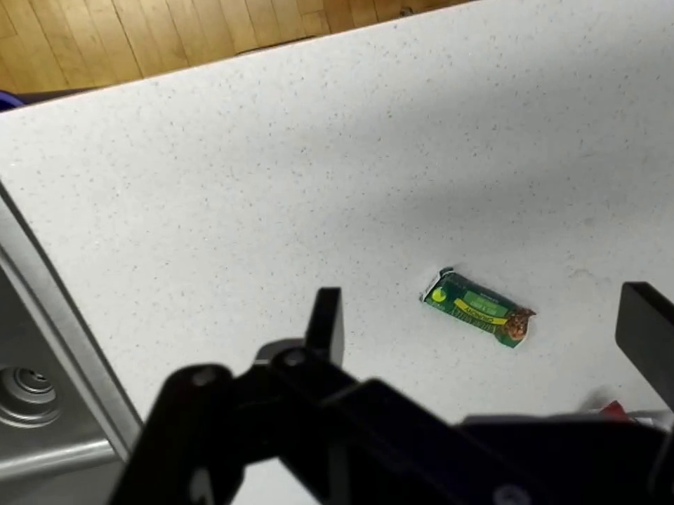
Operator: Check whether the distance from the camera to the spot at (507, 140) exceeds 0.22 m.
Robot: yep
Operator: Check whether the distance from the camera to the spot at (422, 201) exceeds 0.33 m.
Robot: yep
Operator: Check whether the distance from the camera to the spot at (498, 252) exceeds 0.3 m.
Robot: yep
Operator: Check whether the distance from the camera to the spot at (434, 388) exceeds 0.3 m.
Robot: yep
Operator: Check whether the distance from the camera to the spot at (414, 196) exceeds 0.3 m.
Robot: yep
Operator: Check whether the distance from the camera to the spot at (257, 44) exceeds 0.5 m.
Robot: yep
